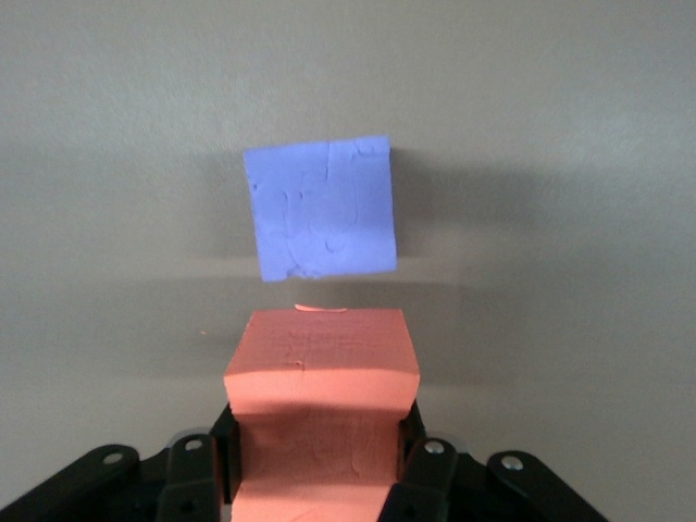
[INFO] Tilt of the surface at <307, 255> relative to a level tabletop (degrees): 3 degrees
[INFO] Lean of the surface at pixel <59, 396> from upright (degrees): 90 degrees
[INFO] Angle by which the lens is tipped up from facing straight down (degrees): 13 degrees
